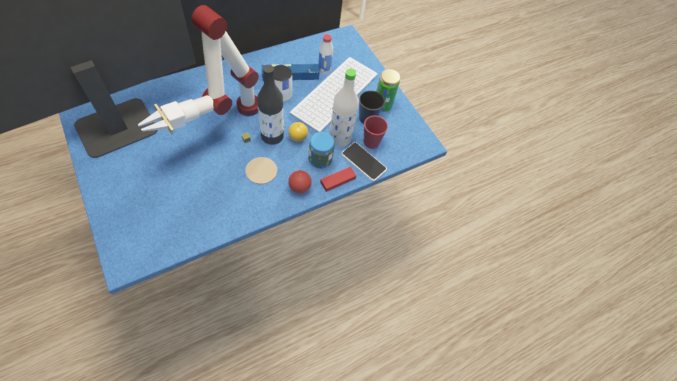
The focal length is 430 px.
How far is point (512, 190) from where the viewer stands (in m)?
2.479

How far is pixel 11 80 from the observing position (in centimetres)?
107.2

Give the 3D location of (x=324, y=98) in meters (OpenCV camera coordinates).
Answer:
(-0.049, -0.324, 1.510)

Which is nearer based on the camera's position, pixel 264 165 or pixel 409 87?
pixel 264 165

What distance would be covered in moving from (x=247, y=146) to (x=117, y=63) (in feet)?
1.420

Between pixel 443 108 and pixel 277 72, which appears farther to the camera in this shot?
pixel 443 108

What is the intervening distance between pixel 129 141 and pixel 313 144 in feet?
1.923

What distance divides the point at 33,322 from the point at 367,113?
5.649 ft

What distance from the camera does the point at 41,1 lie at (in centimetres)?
97.5

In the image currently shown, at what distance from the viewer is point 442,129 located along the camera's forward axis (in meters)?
2.654

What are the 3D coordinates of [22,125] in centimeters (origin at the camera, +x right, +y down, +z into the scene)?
(-87.2, -18.0, 118.2)

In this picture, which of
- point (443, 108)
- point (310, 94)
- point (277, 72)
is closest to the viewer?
point (277, 72)

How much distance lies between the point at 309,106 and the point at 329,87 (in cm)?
11.8

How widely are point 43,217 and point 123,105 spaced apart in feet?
3.638

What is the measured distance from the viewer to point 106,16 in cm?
108.4

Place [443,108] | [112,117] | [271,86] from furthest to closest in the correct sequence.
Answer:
[443,108] > [112,117] > [271,86]

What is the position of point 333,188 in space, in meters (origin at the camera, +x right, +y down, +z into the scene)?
(-0.015, -0.006, 1.348)

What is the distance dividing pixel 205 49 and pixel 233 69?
0.490 feet

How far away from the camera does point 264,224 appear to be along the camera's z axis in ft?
4.150

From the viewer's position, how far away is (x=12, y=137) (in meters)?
2.332

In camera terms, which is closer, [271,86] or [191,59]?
[271,86]

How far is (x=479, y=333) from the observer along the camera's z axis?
6.711ft

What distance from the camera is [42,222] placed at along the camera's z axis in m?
2.109
